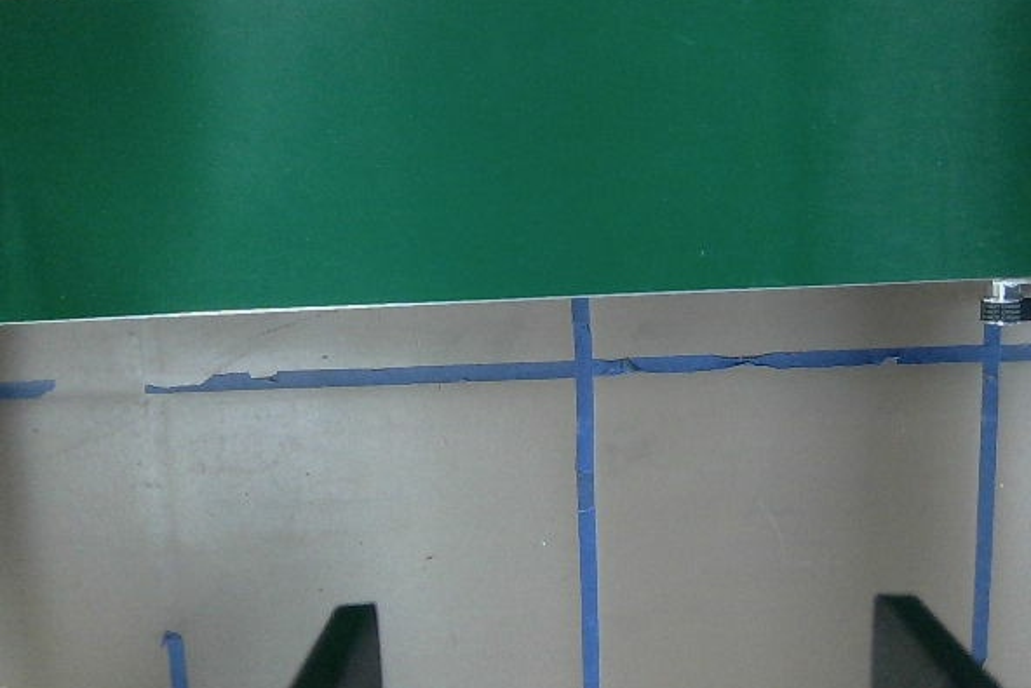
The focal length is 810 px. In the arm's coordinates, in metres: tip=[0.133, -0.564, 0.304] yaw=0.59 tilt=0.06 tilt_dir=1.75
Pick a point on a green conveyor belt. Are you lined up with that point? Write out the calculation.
Green conveyor belt: pixel (331, 145)
Where the gripper would land: (571, 394)
Error right in the picture ≈ -0.112 m
Error up in the picture ≈ 0.133 m
Picture right, in the arm's axes = (cos(yaw), sin(yaw)) = (cos(0.59), sin(0.59)) = (0.831, 0.556)
Picture up, in the arm's axes = (-sin(yaw), cos(yaw)) = (-0.556, 0.831)
Move = error right · picture right + error up · picture up = -0.112 · (0.831, 0.556) + 0.133 · (-0.556, 0.831) = (-0.167, 0.048) m
New position = tip + move = (0.133, -0.564) + (-0.167, 0.048) = (-0.034, -0.516) m
Length of the move = √((-0.167)² + 0.048²) = 0.174 m
Lined up (within 0.02 m)? 0.174 ≥ 0.02, so no
